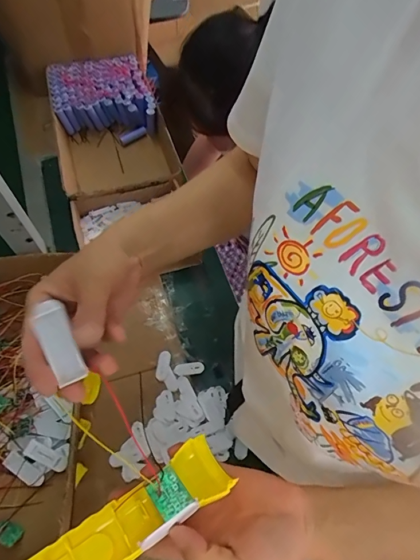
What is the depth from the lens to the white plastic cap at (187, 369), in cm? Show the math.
Edges: (173, 371), (204, 367)
Physical size across the view ≈ 5.3 cm
Size in the image = √((204 - 173)² + (371 - 367)²) = 31 px
Focal length ≈ 380 px
Distance from the camera = focal length × physical size / size in the image = 380 × 5.3 / 31 = 65.0 cm
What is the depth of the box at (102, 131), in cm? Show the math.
Edges: (101, 58), (122, 192)
Physical size across the view ≈ 28.5 cm
Size in the image = √((122 - 101)² + (192 - 58)²) = 136 px
Distance from the camera = focal length × physical size / size in the image = 380 × 28.5 / 136 = 79.6 cm
